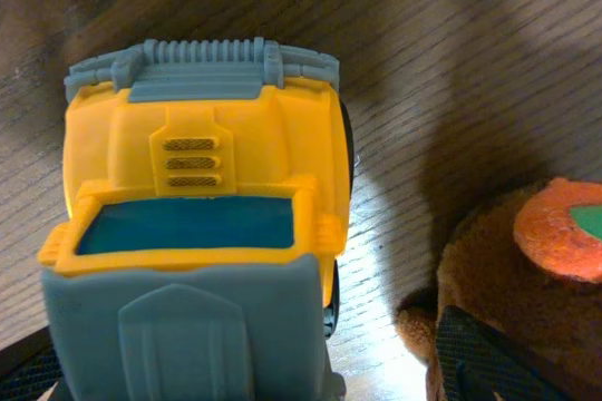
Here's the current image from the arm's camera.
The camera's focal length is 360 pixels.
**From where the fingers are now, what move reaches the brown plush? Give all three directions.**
0.066m right; 0.013m up; 0.009m back

